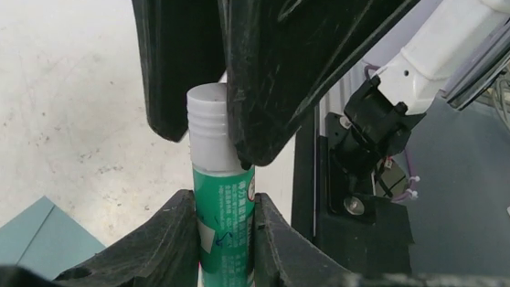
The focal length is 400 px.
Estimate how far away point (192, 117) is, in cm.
10.9
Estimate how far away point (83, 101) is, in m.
0.53
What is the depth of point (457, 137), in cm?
72.6
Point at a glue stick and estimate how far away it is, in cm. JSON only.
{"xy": [222, 178], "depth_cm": 11.4}
